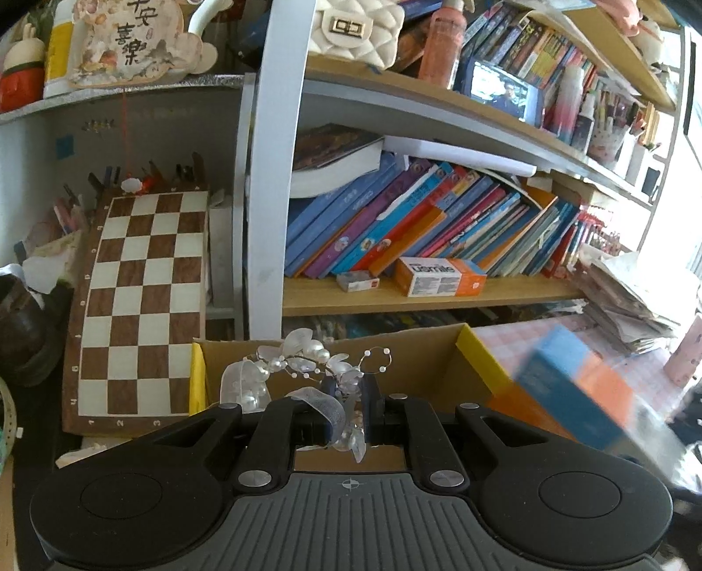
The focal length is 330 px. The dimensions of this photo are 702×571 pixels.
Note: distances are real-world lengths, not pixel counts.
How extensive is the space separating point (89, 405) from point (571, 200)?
0.92 m

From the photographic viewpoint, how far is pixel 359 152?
1.133ft

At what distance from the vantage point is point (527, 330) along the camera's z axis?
53.5 cm

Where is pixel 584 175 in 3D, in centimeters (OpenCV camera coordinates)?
(54.1, -29.7, 57.8)

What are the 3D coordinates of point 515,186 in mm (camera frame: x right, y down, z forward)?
(285, -204, 497)

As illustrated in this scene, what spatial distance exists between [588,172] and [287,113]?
0.66m

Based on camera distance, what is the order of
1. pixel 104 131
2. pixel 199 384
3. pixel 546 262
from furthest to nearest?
pixel 546 262 → pixel 104 131 → pixel 199 384

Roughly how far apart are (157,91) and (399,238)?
0.49 meters

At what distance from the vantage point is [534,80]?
0.38 metres

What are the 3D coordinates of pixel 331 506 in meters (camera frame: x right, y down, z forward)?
(-0.004, 0.037, 0.052)

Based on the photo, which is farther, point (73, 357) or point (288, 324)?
point (288, 324)

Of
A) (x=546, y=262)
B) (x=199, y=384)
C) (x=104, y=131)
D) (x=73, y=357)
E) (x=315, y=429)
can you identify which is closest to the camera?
(x=315, y=429)

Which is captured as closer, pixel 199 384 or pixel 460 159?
pixel 199 384

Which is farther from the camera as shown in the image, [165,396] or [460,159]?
[460,159]

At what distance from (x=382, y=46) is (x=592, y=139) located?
46.3 centimetres

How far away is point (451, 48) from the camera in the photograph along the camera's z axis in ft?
0.93

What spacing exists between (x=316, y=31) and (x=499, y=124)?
0.29m

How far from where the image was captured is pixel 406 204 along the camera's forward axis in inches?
17.73

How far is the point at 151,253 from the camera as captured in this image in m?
0.29

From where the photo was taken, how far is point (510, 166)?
0.35 metres

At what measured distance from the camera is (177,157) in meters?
0.47

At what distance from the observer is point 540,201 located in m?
0.54

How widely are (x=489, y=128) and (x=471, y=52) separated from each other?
145 mm
